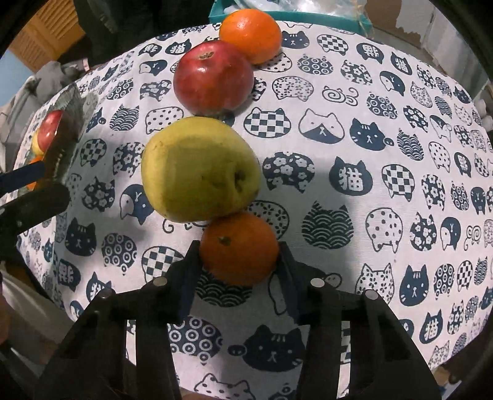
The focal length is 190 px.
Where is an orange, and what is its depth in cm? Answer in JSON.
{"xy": [238, 245], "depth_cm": 9.5}
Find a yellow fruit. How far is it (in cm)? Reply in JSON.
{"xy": [201, 172], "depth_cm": 8.4}
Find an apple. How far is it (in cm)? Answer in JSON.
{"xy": [213, 81], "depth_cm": 11.7}
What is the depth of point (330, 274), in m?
0.112
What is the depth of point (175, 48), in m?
0.193
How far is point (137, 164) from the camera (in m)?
0.158
